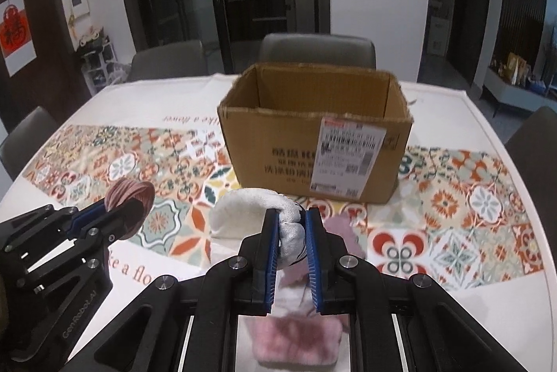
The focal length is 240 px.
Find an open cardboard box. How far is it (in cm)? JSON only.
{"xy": [315, 140], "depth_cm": 28.2}
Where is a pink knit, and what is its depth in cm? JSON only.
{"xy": [129, 188], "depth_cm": 14.1}
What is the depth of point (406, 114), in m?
0.261
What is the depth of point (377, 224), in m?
0.318
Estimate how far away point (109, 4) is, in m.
1.307
